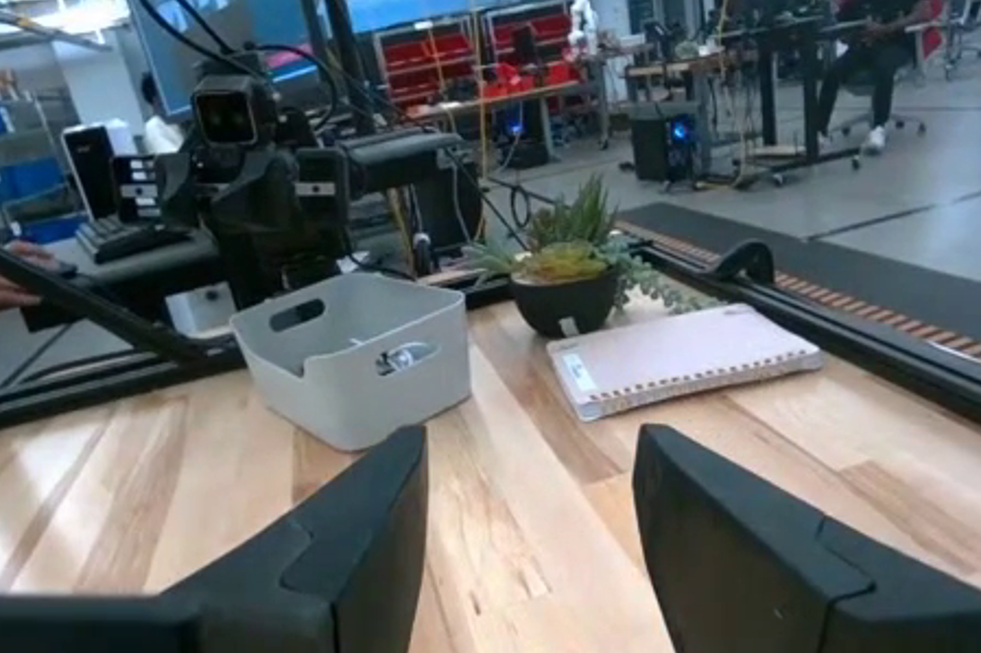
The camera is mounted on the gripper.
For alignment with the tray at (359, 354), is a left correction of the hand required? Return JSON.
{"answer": true}
